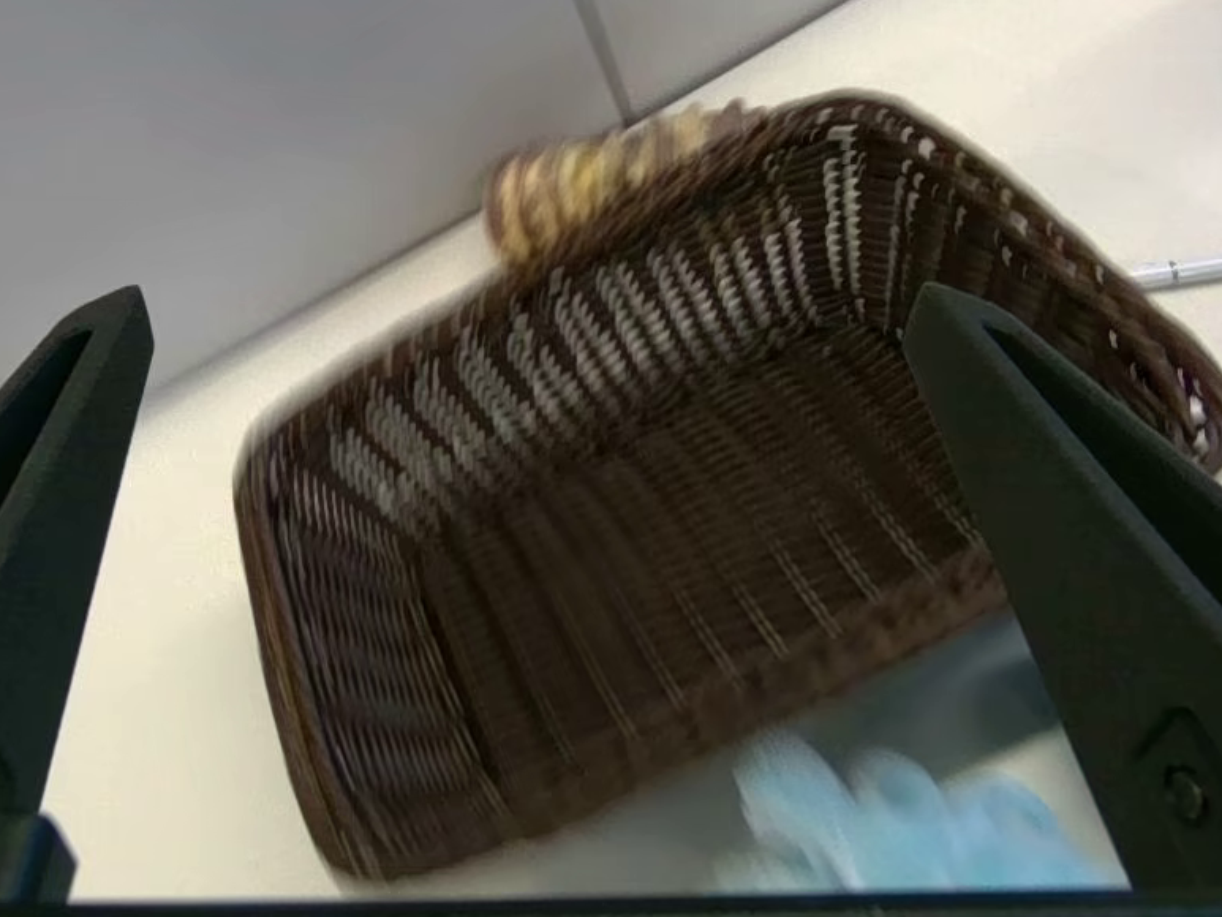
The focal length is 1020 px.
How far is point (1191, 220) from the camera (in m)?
0.417
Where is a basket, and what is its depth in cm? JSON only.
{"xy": [547, 326], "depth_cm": 42.7}
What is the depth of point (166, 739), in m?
0.472
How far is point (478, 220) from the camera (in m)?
0.582
